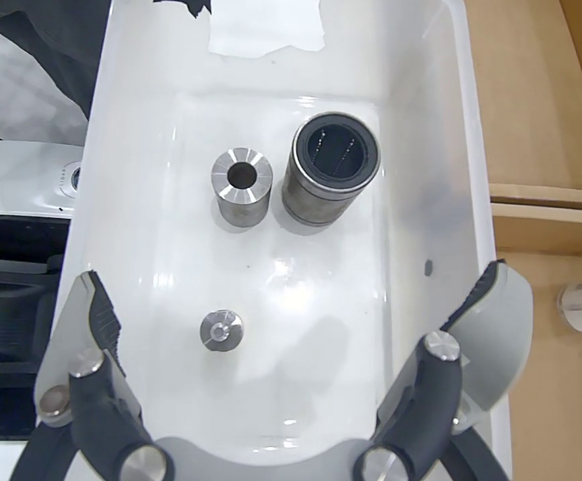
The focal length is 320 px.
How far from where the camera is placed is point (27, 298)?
1.623 feet

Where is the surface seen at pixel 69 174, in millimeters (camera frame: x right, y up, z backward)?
(-345, 102, -482)

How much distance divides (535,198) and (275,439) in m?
0.230

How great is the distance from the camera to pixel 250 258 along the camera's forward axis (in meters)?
0.240

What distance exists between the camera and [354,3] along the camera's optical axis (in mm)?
196

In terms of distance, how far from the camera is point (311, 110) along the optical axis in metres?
0.273

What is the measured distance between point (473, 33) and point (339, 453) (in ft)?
1.253

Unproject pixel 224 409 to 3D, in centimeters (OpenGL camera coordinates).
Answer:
(-4.7, -11.7, -21.6)

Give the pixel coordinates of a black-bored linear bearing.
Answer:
(331, 166)

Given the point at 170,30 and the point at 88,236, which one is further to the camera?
the point at 170,30

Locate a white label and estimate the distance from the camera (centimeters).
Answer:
(263, 19), 20.6 centimeters

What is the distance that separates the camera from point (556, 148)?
0.286m

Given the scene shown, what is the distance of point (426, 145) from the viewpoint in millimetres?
217

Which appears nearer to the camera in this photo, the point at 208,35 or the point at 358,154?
the point at 358,154

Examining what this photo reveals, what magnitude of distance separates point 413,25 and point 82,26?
0.412 meters

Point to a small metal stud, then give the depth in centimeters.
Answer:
[223, 328], 20.2 centimeters

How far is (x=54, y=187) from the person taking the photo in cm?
46.8

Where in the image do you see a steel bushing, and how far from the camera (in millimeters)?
(242, 183), 204 millimeters

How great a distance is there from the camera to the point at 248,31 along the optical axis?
0.215 m

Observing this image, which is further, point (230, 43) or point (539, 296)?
point (539, 296)

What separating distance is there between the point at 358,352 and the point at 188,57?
0.249 metres
